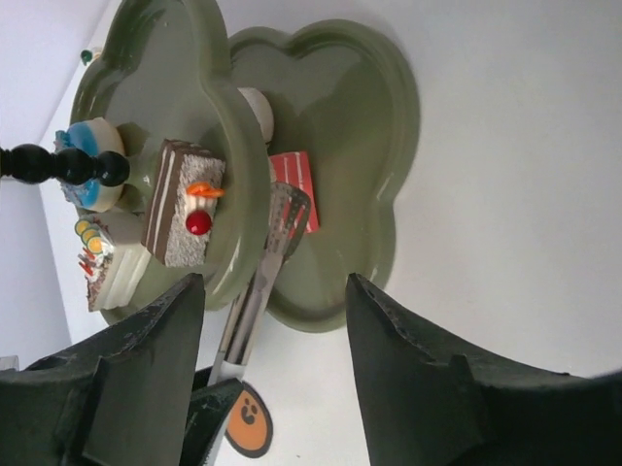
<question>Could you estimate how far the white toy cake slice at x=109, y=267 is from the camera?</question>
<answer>~26.5 cm</answer>
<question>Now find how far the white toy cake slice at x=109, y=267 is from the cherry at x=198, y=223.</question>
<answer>~9.4 cm</answer>
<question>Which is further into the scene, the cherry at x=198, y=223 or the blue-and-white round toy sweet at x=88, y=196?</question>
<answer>the blue-and-white round toy sweet</answer>
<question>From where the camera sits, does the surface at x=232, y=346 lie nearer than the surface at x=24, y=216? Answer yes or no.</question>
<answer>yes</answer>
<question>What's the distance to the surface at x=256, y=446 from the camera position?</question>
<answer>~43.1 cm</answer>
